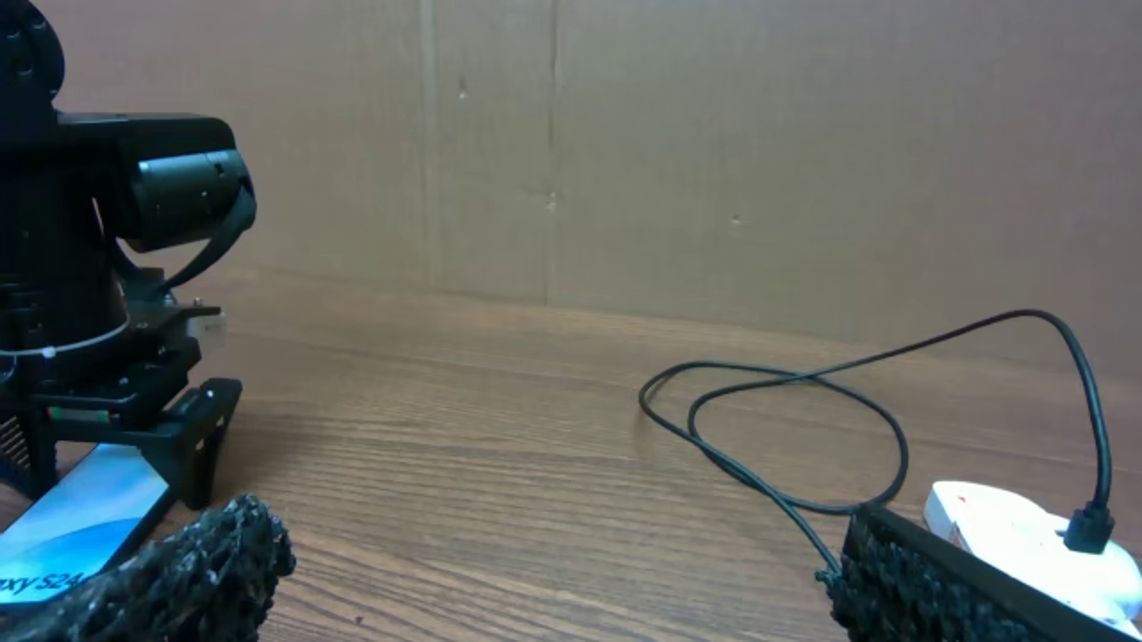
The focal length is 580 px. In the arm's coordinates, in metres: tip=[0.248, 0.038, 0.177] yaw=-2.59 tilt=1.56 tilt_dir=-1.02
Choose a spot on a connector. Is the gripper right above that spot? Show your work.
Connector: at (1092, 523)
Going straight down, the gripper lands: below the picture
Offset right in the picture: about 0.255 m
Offset up in the picture: about 0.138 m
Picture right, in the arm's axes = (cos(yaw), sin(yaw)) = (cos(-2.59), sin(-2.59)) = (-0.852, -0.524)
Picture up, in the arm's axes = (-sin(yaw), cos(yaw)) = (0.524, -0.852)
Move = offset right * picture right + offset up * picture up = 0.255 * (-0.852, -0.524) + 0.138 * (0.524, -0.852) = (-0.145, -0.251) m
New position = tip + move = (0.248, 0.038) + (-0.145, -0.251) = (0.103, -0.213) m
Distance to move = sqrt((-0.145)^2 + (-0.251)^2) = 0.290 m
Lined up (within 0.02 m)? 0.290 >= 0.02, so no
